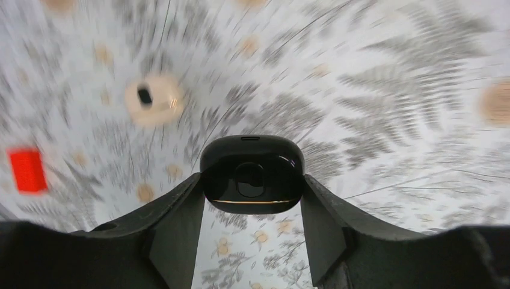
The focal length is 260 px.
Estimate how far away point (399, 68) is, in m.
0.22
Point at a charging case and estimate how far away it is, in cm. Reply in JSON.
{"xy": [154, 99], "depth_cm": 22.9}
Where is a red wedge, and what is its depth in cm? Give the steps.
Pixel: (27, 170)
Edge pixels: (23, 147), (32, 194)
Span in pixels = sqrt((32 - 23)^2 + (194 - 147)^2) = 48 px
Physical span ≈ 5.2 cm
Distance from the camera = focal length * physical span / span in pixels = 260 * 5.2 / 48 = 28.2 cm
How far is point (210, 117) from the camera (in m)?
0.25
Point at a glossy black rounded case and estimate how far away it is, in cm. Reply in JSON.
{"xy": [251, 175], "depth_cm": 12.6}
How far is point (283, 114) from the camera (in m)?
0.24
